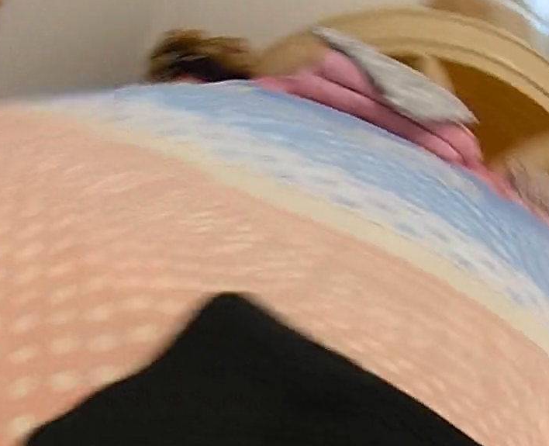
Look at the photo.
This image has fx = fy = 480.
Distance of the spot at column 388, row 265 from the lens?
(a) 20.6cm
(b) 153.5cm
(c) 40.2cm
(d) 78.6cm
c
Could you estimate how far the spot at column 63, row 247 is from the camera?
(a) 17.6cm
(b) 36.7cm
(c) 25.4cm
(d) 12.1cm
c
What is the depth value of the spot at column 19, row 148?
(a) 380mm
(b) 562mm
a
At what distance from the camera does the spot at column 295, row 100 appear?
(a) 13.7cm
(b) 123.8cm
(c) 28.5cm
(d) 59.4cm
b
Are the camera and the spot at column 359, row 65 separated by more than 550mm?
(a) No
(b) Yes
b
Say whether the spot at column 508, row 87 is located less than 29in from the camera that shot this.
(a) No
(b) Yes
a
